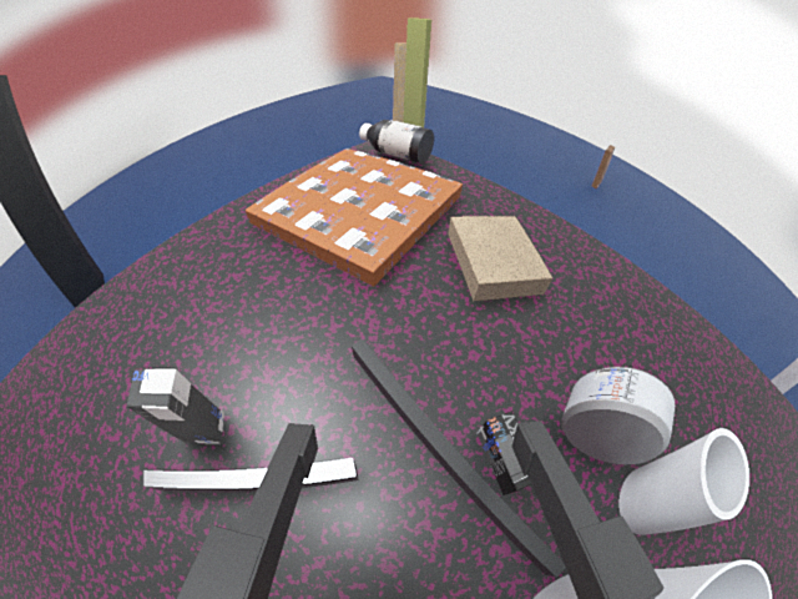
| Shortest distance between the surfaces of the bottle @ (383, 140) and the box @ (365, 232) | 3.3cm |
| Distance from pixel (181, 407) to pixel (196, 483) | 5.8cm |
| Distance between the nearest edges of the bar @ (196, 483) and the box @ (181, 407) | 2.7cm |
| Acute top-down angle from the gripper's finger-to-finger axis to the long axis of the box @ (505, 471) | 72° |
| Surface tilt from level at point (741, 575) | 90° |
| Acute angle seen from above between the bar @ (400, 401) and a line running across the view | 53° |
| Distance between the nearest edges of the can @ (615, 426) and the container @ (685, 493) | 0.8cm |
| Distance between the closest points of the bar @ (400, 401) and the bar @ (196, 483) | 4.8cm |
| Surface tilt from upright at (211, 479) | 90° |
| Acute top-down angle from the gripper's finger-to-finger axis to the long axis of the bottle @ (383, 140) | 31° |
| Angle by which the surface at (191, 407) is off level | 90° |
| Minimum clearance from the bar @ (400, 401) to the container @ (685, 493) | 6.8cm |
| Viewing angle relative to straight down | 40° |
